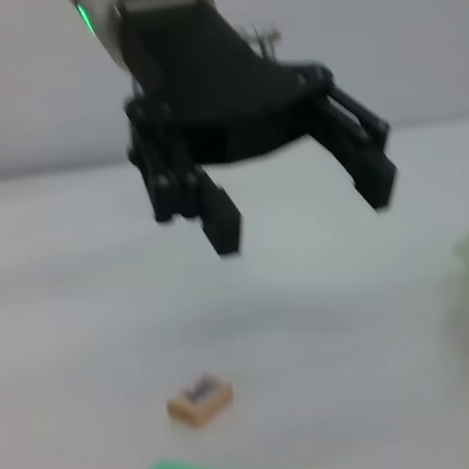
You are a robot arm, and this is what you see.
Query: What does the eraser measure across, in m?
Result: 0.022
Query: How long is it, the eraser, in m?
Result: 0.034
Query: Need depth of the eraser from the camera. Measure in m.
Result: 0.437
